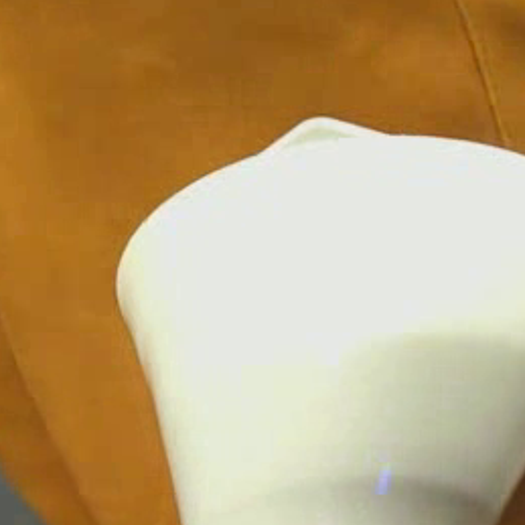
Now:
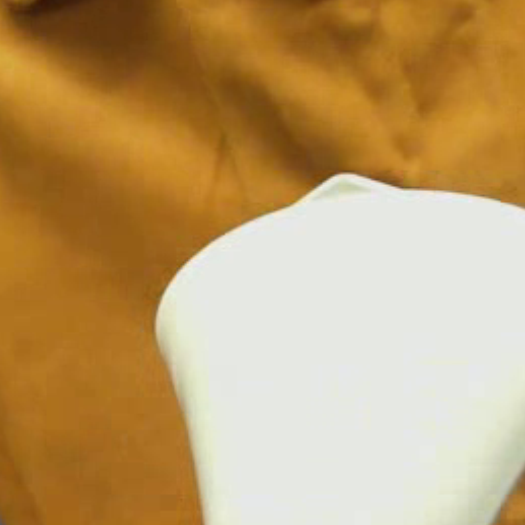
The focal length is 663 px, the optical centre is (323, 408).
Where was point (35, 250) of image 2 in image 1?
[53, 54]
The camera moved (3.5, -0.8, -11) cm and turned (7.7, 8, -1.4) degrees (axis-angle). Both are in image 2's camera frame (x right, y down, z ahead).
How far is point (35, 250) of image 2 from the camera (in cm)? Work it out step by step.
In image 1: (53, 54)
Lens distortion: too large to triangulate
Depth: about 23.4 cm
